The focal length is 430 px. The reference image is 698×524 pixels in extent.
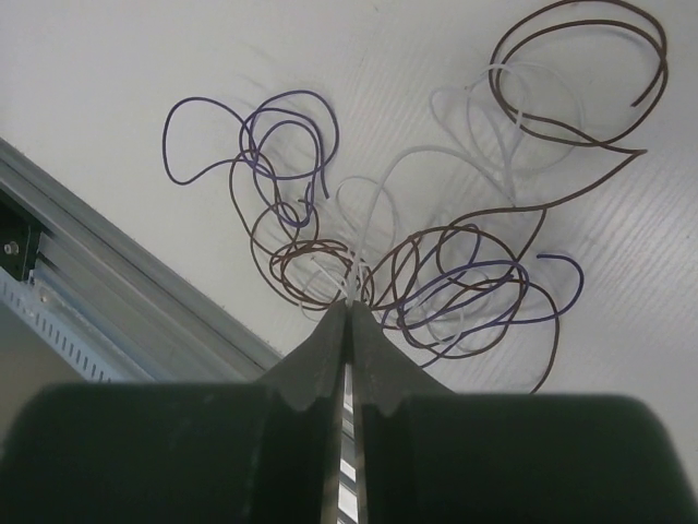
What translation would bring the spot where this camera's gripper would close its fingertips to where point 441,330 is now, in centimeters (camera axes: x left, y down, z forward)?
(-5.3, 2.4, 10.6)

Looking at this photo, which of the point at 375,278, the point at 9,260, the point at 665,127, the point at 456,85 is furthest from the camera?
the point at 9,260

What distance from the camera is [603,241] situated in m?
0.21

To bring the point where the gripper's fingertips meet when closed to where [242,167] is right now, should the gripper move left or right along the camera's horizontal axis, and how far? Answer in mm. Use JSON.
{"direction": "left", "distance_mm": 76}

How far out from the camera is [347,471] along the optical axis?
301 mm

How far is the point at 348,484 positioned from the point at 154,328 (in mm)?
203

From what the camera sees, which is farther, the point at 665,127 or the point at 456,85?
the point at 456,85

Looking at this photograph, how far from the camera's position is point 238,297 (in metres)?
0.32

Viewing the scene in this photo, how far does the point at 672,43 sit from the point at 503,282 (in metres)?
0.13

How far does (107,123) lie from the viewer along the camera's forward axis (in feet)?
1.11

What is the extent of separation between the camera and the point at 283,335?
305mm

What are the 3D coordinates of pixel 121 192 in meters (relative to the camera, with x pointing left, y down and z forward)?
(0.191, -0.054, 0.345)

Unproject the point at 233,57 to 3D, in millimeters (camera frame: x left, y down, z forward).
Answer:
(80, -132, 281)

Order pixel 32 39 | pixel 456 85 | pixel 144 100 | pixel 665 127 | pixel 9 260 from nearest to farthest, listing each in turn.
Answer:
pixel 665 127
pixel 456 85
pixel 144 100
pixel 32 39
pixel 9 260

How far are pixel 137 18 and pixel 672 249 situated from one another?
367 mm

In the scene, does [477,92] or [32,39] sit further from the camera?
[32,39]

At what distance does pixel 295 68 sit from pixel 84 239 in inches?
9.96

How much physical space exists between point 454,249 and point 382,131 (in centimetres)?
8.0

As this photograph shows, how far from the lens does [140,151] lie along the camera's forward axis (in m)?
0.33

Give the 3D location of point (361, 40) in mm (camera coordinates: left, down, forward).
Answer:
(-3, -125, 246)

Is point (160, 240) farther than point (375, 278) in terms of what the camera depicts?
Yes

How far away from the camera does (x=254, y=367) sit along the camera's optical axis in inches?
12.66

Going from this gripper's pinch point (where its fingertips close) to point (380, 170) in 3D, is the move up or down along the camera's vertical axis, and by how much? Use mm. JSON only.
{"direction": "up", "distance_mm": 70}

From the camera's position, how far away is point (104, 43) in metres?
0.32

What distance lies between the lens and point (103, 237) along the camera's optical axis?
1.198ft

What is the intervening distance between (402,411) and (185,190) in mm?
313

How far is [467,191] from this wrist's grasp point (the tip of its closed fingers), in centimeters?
12.1
